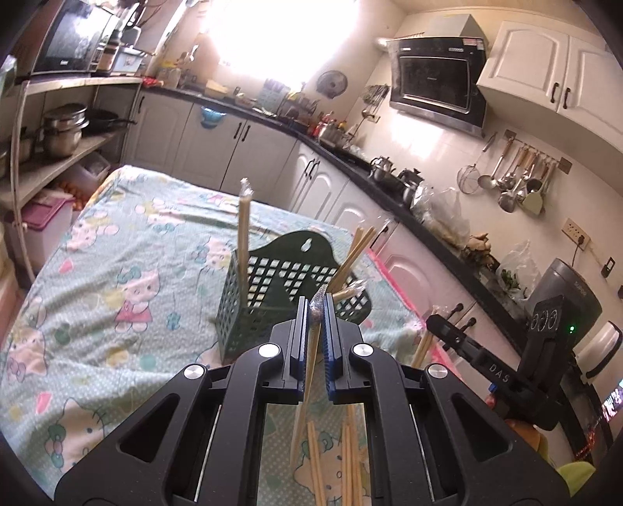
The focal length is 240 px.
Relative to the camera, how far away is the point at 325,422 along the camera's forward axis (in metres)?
0.244

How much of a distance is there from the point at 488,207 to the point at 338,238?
855 millimetres

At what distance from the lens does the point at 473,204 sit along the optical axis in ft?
3.425

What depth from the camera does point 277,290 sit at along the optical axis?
285 millimetres

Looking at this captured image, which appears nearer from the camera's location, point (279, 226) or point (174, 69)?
point (279, 226)

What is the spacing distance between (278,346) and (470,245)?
0.883 m

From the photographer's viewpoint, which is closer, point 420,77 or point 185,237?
point 185,237

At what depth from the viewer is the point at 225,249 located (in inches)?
17.27

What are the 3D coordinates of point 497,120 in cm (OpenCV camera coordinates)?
(104.0, -71.6, 89.3)

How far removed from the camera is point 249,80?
170.8 cm

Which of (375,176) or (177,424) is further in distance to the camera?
(375,176)

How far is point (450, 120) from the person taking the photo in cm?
111.2

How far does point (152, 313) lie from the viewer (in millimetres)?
254

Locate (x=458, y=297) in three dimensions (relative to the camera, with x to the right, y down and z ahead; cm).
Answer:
(40.5, 13.6, 55.9)

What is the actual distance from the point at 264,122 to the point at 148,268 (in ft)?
5.032

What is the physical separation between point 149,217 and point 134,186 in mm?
123

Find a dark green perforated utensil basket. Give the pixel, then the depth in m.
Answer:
[273,296], 0.292 m

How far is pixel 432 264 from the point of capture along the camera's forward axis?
655mm
